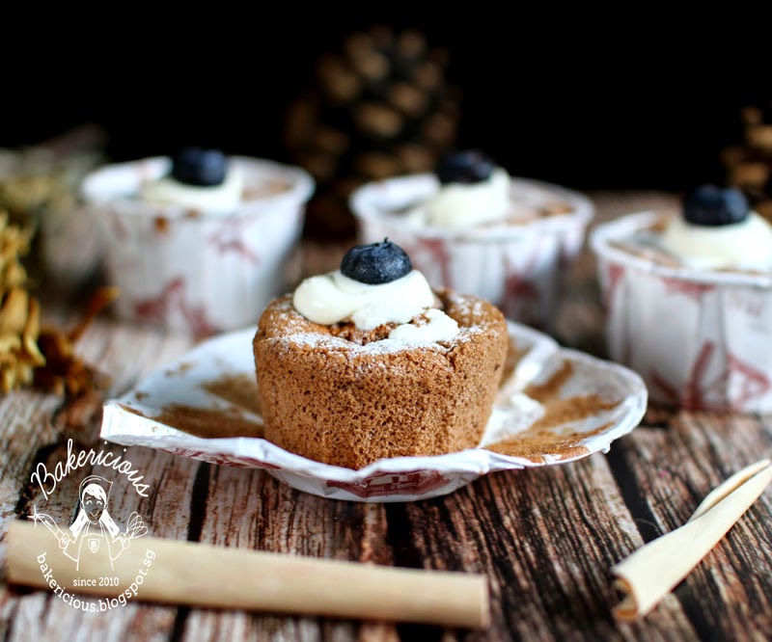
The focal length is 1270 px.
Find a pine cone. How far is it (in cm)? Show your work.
Pixel: (370, 120)
Edge pixels: (308, 229), (426, 42)
Size in the image = √((426 - 308)² + (229 - 42)²) = 221 px
Physical size ≈ 8.1 cm
Distance from the camera = focal length × physical size / size in the image = 1270 × 8.1 / 221 = 46.5 cm
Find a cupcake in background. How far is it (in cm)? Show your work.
Pixel: (482, 231)
Edge pixels: (356, 191), (570, 260)
Size in the image = √((570 - 356)² + (260 - 191)²) = 225 px
Physical size ≈ 6.9 cm
Distance from the camera = focal length × physical size / size in the image = 1270 × 6.9 / 225 = 38.9 cm
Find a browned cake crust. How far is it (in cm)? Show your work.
Pixel: (376, 385)
Edge pixels: (261, 390), (500, 379)
Size in the image = √((500 - 261)² + (390 - 379)²) = 239 px
Physical size ≈ 5.3 cm
Distance from the camera = focal length × physical size / size in the image = 1270 × 5.3 / 239 = 28.2 cm
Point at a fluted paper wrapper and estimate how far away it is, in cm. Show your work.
Pixel: (510, 436)
Edge pixels: (101, 428), (642, 413)
Size in the image = √((642 - 101)² + (428 - 413)²) = 541 px
Physical size ≈ 12.8 cm
Distance from the camera = focal length × physical size / size in the image = 1270 × 12.8 / 541 = 30.0 cm
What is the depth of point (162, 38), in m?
0.535
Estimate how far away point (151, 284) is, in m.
0.391
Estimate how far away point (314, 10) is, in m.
0.519
